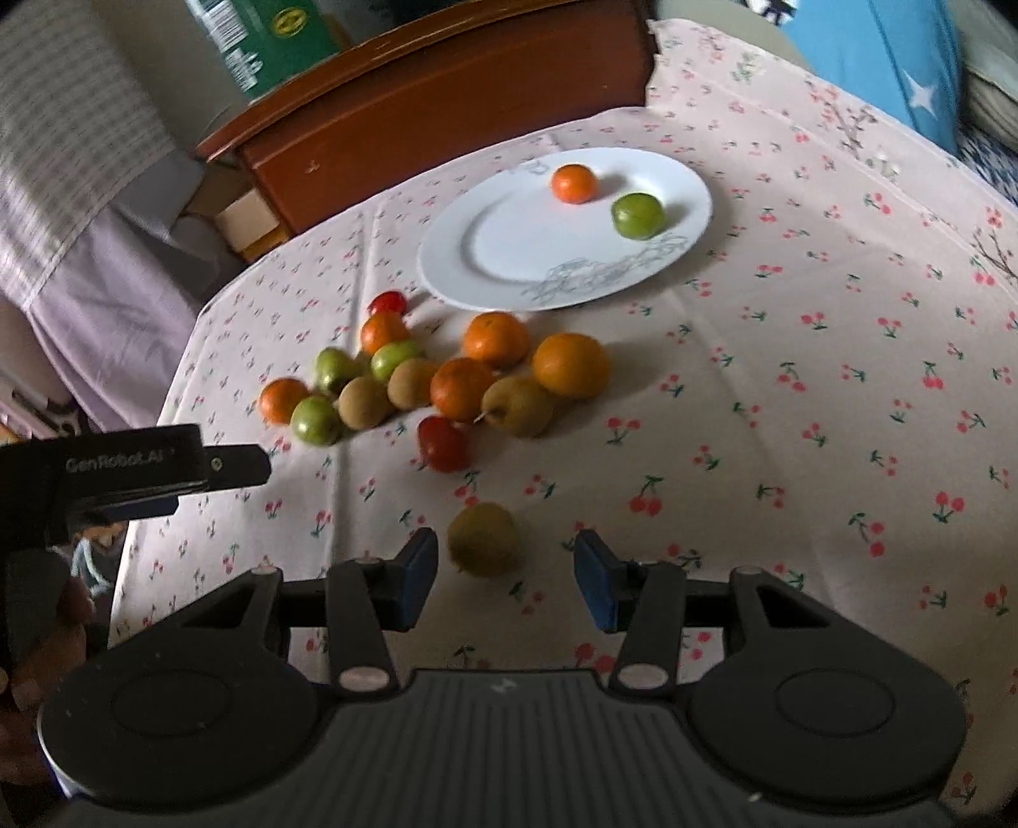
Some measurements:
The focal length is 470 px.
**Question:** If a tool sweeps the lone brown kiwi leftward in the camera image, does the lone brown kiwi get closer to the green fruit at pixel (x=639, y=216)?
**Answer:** No

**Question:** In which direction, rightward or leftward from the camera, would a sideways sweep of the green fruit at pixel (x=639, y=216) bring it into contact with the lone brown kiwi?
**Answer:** Leftward

